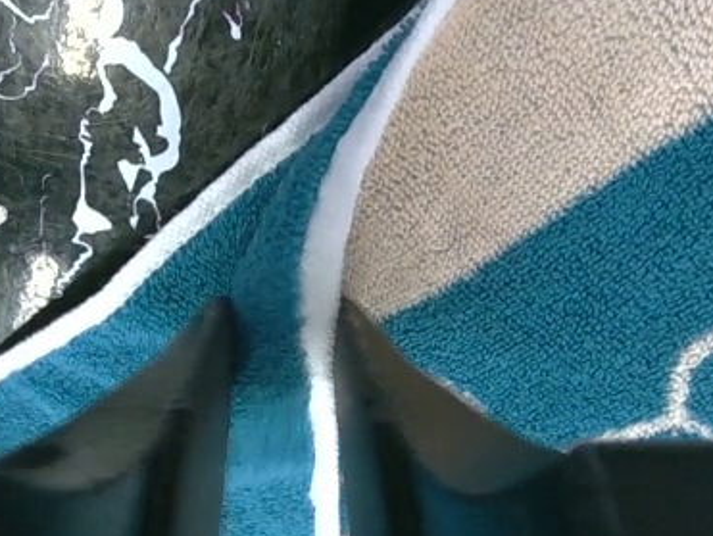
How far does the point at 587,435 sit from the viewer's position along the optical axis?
165 mm

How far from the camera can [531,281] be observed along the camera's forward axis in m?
0.142

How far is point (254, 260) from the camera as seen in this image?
140mm

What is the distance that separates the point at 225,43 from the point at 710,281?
9.6cm

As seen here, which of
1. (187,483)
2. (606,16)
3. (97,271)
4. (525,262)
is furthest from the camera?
(97,271)

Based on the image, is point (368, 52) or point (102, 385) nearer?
point (368, 52)

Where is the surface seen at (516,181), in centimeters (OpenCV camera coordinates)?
(2.7, -1.5, 13.0)

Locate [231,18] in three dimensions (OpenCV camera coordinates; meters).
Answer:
(-0.021, -0.043, 0.124)

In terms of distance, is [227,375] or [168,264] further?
[168,264]

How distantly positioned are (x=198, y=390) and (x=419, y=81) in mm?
59

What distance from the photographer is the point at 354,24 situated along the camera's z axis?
12.4 cm

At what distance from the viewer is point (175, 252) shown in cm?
14.9

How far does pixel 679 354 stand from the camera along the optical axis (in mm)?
151

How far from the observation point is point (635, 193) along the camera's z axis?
0.130m

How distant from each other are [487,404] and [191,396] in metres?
0.083

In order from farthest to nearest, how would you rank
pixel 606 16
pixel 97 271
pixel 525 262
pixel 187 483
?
pixel 97 271 > pixel 525 262 > pixel 606 16 > pixel 187 483

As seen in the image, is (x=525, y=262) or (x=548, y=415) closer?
(x=525, y=262)

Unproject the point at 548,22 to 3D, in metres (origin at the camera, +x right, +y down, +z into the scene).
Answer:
(0.029, -0.037, 0.113)

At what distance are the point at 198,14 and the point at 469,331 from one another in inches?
3.06

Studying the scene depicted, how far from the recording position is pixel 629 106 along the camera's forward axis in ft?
0.398

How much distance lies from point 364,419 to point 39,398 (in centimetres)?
11.4

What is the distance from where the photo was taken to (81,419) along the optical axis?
0.086 meters

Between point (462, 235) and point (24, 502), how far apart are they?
0.105m
